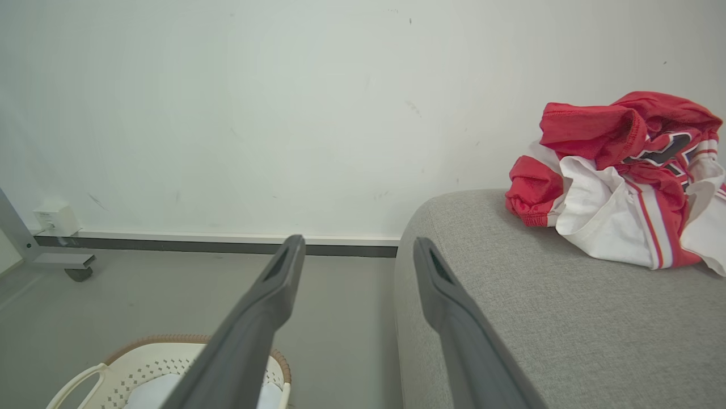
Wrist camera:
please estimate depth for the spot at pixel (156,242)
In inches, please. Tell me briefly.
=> Roughly 33.7 inches from the viewpoint.
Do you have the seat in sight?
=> Yes.
